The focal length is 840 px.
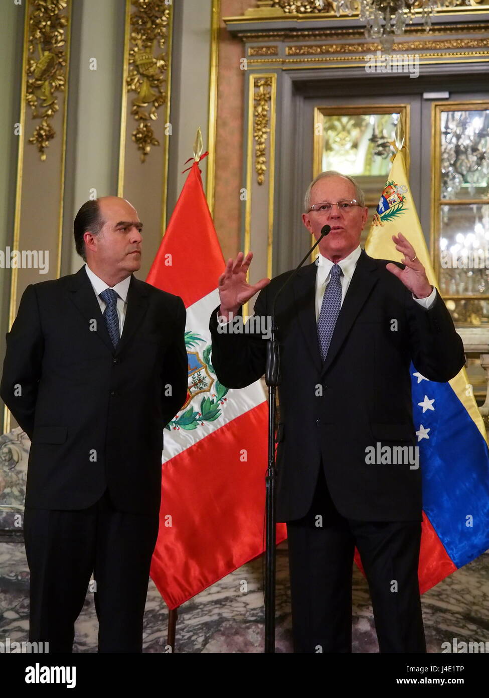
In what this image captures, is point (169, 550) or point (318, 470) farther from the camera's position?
point (169, 550)

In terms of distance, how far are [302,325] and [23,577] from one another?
5.52 feet

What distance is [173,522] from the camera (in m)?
3.10

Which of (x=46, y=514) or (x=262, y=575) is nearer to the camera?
(x=46, y=514)

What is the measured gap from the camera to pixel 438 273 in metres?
4.71

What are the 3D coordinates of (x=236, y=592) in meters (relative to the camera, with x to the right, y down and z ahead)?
(-0.03, 0.95, 3.28)

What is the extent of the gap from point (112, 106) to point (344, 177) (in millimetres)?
2740

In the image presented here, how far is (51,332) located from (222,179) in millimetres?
2565

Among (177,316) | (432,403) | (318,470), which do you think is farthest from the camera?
(432,403)

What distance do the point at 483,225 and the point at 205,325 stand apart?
2083 millimetres

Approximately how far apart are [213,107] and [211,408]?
2.18 meters

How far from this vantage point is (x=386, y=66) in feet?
15.0

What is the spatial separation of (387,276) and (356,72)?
8.83 ft

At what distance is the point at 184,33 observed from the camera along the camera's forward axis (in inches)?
188

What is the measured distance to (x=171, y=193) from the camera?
15.3 feet

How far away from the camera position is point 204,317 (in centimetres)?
334

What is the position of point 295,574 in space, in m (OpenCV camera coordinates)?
(0.13, 0.59, 2.18)

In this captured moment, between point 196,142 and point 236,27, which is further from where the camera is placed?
point 236,27

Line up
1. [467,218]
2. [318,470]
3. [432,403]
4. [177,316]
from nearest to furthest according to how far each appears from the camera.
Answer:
1. [318,470]
2. [177,316]
3. [432,403]
4. [467,218]

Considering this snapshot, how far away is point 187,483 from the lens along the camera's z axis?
3.14 meters

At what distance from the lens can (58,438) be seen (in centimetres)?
225

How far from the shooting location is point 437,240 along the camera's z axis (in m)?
4.69

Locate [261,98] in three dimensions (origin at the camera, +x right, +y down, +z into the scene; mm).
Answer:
(96, -1404, 4699)
